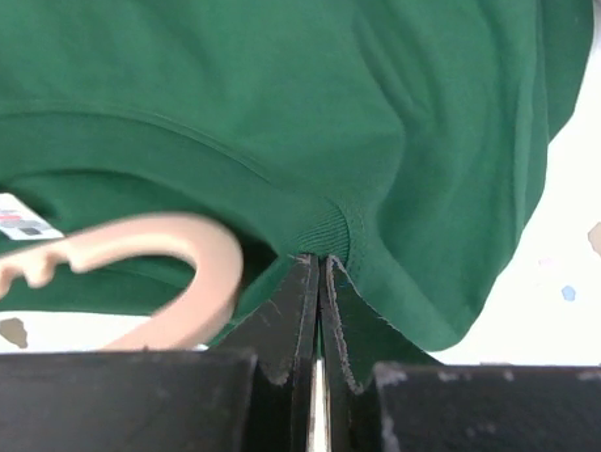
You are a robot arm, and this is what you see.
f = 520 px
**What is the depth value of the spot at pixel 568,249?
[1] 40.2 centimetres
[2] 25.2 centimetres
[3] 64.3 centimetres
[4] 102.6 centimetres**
[2]

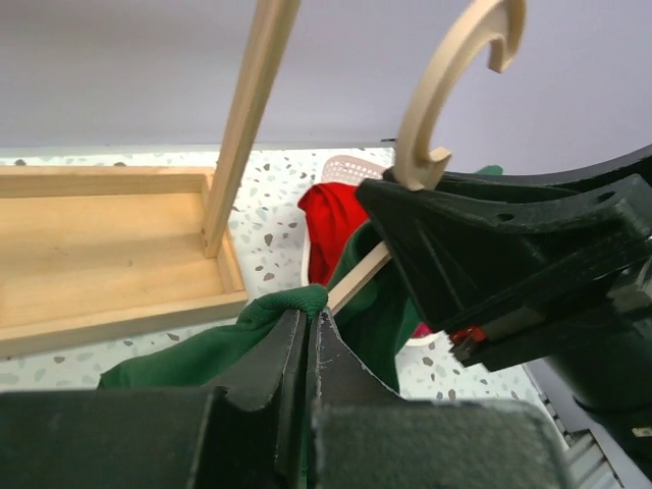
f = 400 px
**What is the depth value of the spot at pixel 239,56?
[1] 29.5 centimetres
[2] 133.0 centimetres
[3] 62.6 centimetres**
[3]

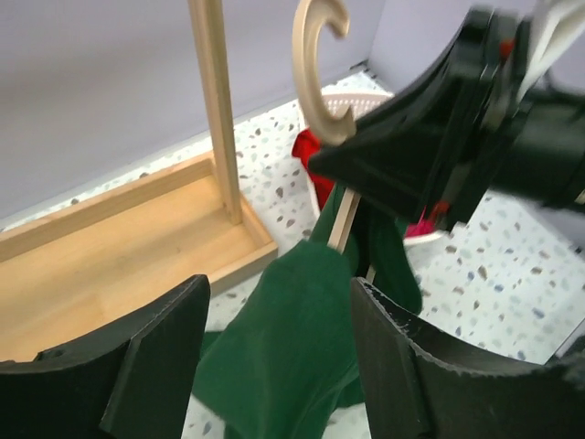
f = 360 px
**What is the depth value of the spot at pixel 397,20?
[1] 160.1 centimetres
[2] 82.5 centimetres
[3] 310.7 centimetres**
[2]

